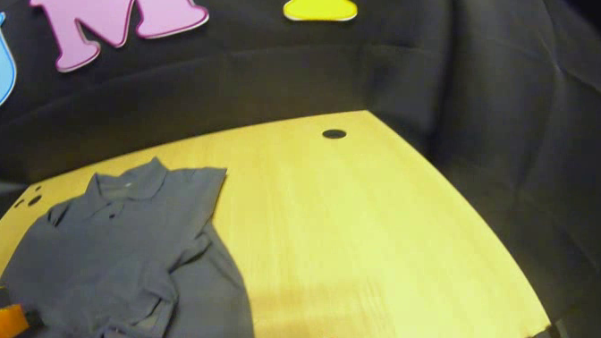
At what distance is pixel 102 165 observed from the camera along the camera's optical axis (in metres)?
0.65

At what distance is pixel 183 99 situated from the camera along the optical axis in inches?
24.65

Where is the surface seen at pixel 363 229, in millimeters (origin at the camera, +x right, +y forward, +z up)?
(83, 354, -83)

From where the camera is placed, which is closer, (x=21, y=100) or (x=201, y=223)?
(x=201, y=223)

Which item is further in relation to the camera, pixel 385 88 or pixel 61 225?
pixel 385 88

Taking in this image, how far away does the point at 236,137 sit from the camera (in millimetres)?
678

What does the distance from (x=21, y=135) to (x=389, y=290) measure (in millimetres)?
908

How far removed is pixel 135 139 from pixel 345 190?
1.839ft

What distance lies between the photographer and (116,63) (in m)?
0.50

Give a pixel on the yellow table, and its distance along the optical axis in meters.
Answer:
(381,254), 0.313 meters

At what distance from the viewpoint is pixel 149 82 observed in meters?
0.57

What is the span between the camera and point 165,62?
54.2 centimetres

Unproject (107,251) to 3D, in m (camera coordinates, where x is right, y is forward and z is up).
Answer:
(-0.290, 0.345, -0.133)

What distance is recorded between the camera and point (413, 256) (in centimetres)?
30.4

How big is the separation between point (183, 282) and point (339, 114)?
0.60m

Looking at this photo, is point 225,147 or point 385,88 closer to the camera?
point 225,147

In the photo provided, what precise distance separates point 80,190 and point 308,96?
62.1 cm

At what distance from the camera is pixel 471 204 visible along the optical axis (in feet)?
2.07
